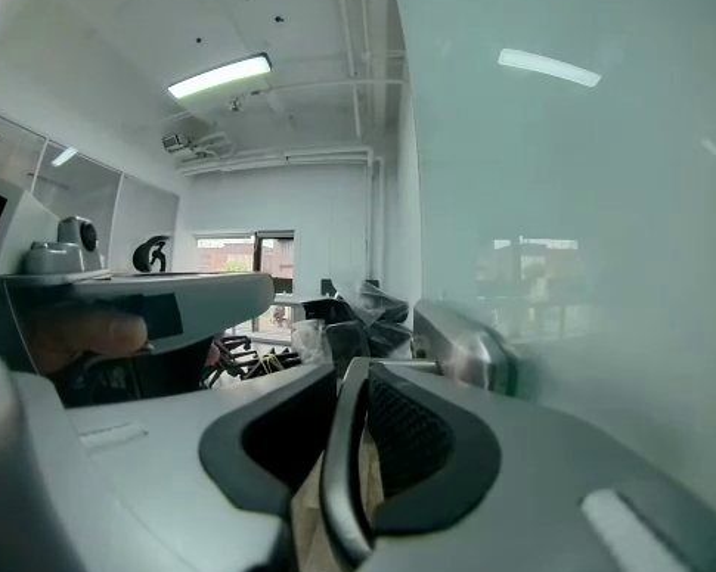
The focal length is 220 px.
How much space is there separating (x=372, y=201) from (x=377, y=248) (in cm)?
74.1

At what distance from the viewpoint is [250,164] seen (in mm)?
3079

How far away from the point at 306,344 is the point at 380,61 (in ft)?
9.58

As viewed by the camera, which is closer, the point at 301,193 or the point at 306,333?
the point at 306,333

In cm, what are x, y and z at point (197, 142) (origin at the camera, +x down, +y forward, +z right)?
(-238.9, 283.0, -280.2)

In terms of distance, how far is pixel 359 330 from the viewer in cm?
140.9

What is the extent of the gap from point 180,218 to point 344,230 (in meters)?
3.10

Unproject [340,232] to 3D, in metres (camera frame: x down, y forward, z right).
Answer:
(-0.823, 3.317, -0.274)

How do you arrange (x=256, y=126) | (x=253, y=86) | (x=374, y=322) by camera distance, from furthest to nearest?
(x=256, y=126)
(x=253, y=86)
(x=374, y=322)

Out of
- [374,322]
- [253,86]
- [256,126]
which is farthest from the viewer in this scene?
[256,126]

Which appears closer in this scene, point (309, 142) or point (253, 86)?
point (253, 86)

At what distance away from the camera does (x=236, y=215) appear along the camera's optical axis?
3472 mm

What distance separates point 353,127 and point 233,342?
347.1 centimetres

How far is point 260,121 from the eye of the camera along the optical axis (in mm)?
3031

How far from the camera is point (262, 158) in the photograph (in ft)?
9.83

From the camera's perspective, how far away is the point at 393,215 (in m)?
3.23

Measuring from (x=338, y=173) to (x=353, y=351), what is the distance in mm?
2873

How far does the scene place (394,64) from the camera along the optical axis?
1.86 m

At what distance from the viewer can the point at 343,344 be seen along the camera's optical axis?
4.719 ft

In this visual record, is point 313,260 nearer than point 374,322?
No

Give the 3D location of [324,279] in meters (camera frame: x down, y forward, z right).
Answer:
(-0.094, 3.259, -0.502)

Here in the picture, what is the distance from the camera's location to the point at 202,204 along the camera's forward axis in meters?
3.49

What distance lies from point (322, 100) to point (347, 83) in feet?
4.08
